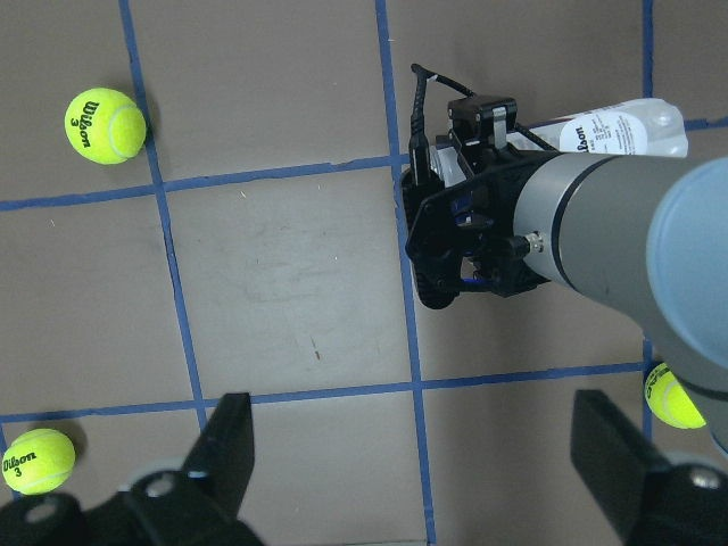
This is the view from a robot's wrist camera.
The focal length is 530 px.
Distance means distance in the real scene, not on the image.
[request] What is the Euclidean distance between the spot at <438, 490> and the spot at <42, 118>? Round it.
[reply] It comes to 56cm.
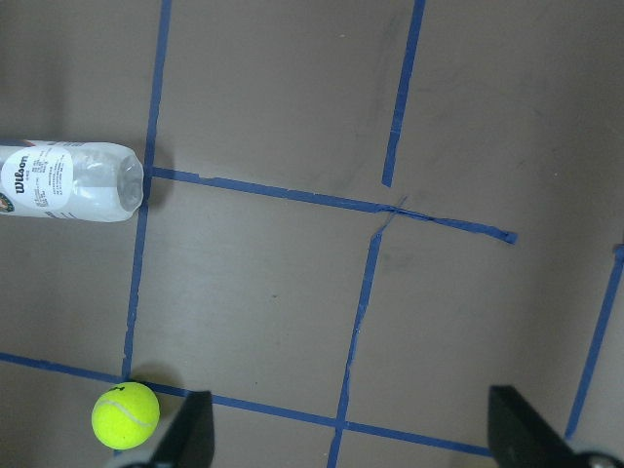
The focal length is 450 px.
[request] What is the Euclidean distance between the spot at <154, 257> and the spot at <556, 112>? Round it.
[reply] It comes to 42cm.
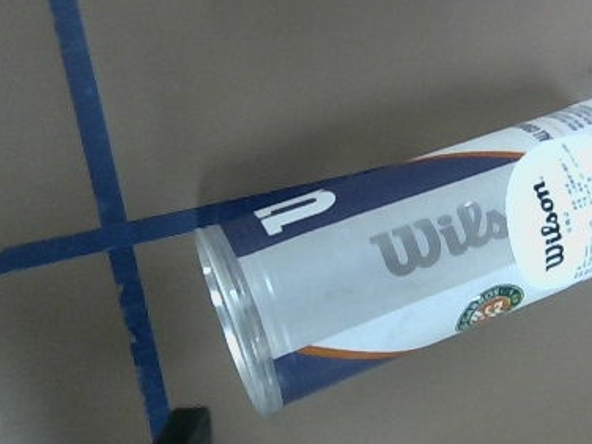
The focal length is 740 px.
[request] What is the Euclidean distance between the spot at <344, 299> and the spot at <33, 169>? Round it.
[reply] It comes to 13cm.
